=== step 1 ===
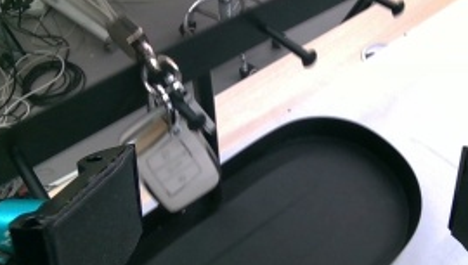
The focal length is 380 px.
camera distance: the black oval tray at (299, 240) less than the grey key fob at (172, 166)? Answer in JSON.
{"result": false}
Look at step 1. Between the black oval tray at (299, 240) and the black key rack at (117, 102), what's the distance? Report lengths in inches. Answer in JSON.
{"result_in": 8.1}
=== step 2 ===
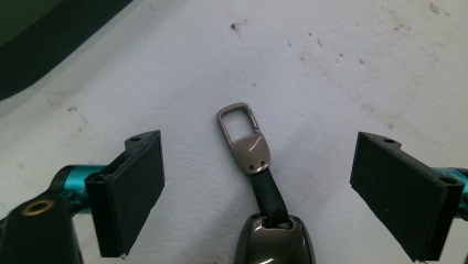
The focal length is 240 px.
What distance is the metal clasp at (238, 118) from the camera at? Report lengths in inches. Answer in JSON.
{"result_in": 5.8}
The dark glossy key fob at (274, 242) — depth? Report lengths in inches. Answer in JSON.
{"result_in": 4.5}
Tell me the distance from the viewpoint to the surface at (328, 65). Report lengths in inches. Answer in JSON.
{"result_in": 6.2}
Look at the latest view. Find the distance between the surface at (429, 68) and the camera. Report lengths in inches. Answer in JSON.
{"result_in": 6.4}
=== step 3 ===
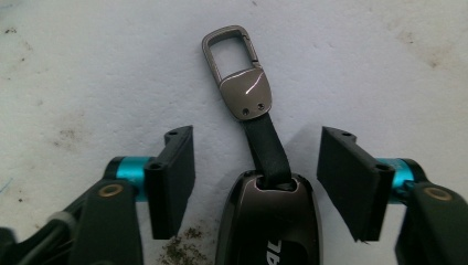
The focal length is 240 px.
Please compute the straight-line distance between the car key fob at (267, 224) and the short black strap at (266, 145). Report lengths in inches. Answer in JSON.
{"result_in": 1.2}
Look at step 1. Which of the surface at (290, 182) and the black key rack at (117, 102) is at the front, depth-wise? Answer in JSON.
{"result": "black key rack at (117, 102)"}
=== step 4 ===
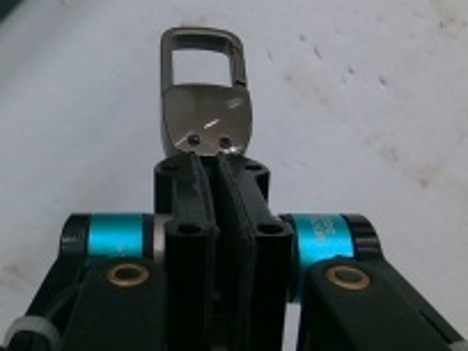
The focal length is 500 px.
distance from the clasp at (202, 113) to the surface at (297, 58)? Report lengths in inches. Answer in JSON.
{"result_in": 3.6}
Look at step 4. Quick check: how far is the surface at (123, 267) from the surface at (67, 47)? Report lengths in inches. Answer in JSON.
{"result_in": 6.5}
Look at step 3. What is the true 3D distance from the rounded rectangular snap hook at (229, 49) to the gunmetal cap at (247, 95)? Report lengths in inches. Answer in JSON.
{"result_in": 1.0}
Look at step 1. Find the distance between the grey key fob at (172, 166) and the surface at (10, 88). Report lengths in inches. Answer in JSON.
{"result_in": 57.1}
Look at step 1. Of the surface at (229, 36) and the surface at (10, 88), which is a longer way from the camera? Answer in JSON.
{"result": "surface at (10, 88)"}
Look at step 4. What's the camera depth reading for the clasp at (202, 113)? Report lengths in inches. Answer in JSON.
{"result_in": 5.8}
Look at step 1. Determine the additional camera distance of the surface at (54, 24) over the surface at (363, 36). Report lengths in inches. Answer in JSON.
{"result_in": 45.9}
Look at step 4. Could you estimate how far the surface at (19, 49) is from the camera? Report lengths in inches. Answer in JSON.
{"result_in": 8.2}
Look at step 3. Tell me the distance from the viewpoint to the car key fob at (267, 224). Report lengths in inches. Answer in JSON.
{"result_in": 3.5}
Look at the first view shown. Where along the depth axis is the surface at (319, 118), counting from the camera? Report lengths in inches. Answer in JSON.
{"result_in": 14.5}
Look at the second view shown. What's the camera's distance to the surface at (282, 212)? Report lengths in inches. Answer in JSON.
{"result_in": 4.8}
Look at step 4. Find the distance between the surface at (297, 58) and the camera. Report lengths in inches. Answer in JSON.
{"result_in": 8.8}
